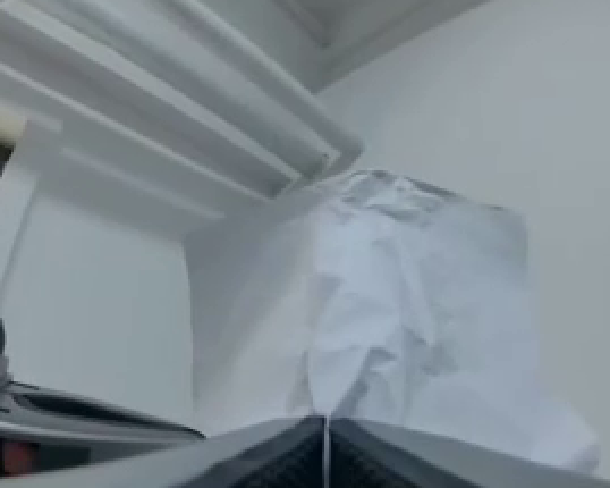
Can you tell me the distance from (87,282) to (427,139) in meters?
1.276

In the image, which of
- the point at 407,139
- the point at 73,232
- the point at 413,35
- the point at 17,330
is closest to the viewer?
the point at 17,330

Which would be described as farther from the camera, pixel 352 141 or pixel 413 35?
pixel 413 35

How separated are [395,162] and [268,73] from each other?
555 millimetres

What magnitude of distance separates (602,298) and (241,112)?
1288 mm

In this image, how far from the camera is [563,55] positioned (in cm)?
87.7

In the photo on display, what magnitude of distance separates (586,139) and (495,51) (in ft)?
1.768

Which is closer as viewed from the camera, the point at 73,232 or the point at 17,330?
the point at 17,330

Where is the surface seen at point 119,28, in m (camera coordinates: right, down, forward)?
(-0.576, -0.665, 0.896)

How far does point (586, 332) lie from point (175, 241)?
1.356 meters

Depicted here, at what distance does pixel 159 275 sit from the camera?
1234 mm

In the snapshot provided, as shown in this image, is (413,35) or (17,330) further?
(413,35)

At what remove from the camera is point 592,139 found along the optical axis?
75.1 cm

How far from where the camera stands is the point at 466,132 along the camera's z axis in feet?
3.494

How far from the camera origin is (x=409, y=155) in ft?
3.969

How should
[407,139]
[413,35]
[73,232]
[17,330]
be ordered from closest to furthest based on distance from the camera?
1. [17,330]
2. [73,232]
3. [407,139]
4. [413,35]

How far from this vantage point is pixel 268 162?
1.580m

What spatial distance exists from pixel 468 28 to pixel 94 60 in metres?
1.447

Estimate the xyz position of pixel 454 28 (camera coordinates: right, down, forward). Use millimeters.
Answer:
(634, -932, 1267)

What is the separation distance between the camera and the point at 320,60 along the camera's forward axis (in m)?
2.206

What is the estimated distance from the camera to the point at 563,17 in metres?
0.908

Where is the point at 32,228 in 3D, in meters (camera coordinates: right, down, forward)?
(-0.864, -0.054, 0.936)

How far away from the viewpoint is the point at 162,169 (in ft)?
4.391
